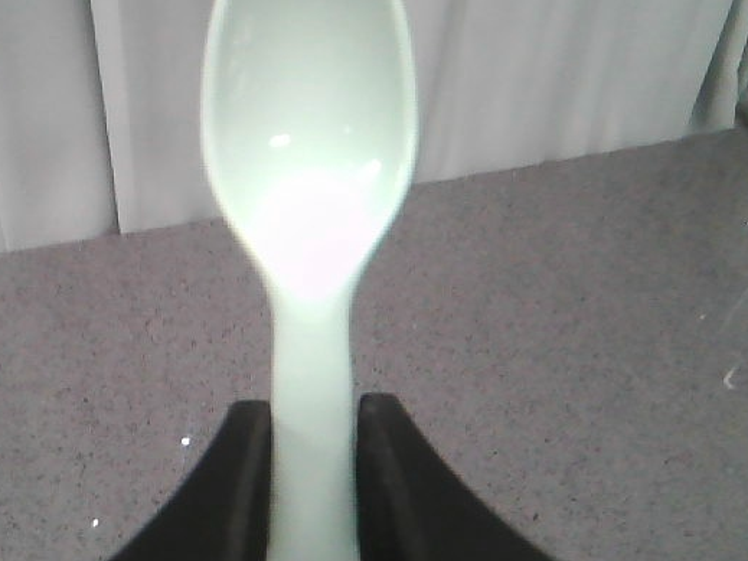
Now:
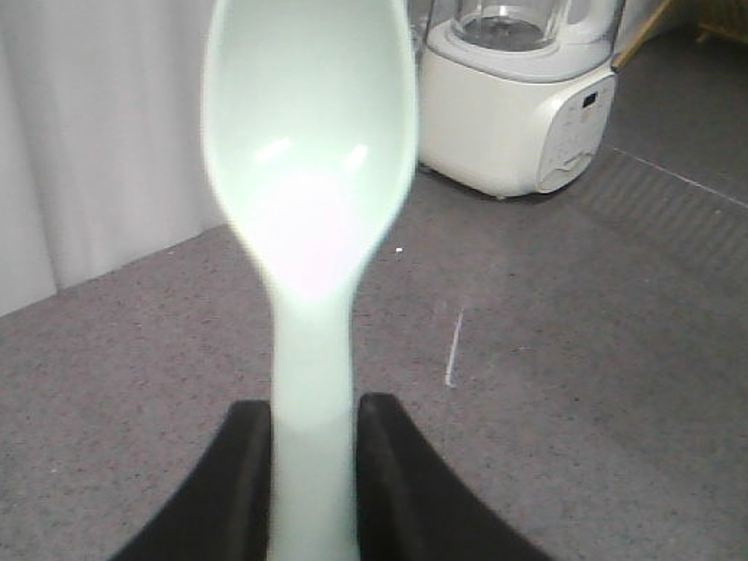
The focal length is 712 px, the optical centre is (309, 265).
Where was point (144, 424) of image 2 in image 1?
[490, 314]
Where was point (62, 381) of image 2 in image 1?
[417, 259]
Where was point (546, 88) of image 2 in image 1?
out of view
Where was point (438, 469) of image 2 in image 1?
on the gripper
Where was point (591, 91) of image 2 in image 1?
out of view
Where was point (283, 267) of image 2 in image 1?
moved
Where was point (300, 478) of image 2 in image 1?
moved
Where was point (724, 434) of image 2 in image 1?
out of view
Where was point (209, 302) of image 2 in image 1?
[550, 225]
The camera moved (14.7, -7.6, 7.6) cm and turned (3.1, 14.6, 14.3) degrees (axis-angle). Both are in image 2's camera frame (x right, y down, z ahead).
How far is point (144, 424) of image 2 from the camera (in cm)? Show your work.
Same point in image 1: (490, 314)
Lens distortion: small
Corrected for the turn = (490, 314) rotated by (-3.1, -14.6, -14.3) degrees = (318, 328)
Disparity in x = 318 - 144 = 174 px
Pixels from centre = 318 - 309 = 9 px
Depth = (focal length × move right - pixels from centre × move ahead) / disparity = (712 × 14.7 - 9 × 7.6) / 174 = (10466.4 - 68.4) / 174 = 10398 / 174 = 59.8 cm
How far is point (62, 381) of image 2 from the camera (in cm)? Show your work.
Same point in image 1: (417, 259)
Lens distortion: small
Corrected for the turn = (417, 259) rotated by (-3.1, -14.6, -14.3) degrees = (236, 293)
Disparity in x = 236 - 62 = 174 px
Pixels from centre = 236 - 309 = -73 px
Depth = (focal length × move right - pixels from centre × move ahead) / disparity = (712 × 14.7 - (-73) × 7.6) / 174 = (10466.4 - (-554.8)) / 174 = 11021.2 / 174 = 63.3 cm
